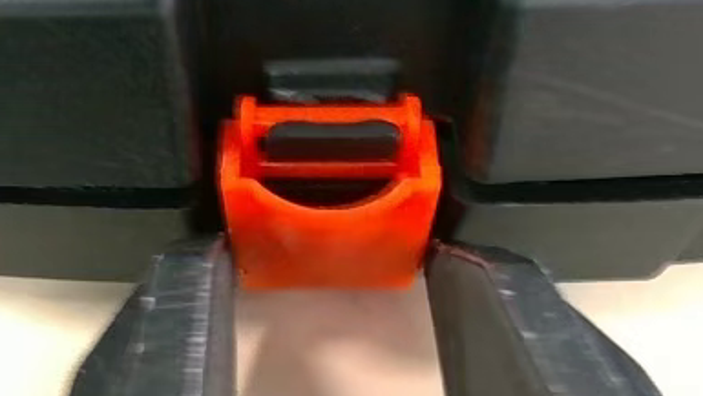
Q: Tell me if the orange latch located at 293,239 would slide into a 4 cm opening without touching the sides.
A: yep
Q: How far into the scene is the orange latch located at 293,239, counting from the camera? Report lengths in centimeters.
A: The orange latch located at 293,239 appears at a camera distance of 9.4 cm.
